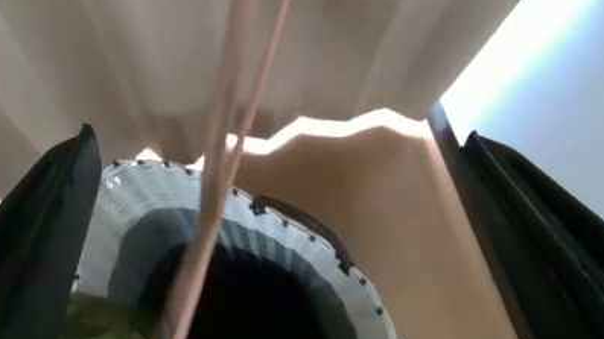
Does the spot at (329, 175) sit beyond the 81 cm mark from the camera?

Yes

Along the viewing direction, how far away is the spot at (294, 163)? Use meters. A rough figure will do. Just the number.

1.06

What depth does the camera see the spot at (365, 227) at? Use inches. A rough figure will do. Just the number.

41

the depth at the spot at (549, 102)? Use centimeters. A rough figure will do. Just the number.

85

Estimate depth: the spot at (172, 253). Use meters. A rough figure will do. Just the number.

0.85

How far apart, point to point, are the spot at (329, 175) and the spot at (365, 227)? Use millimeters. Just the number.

132

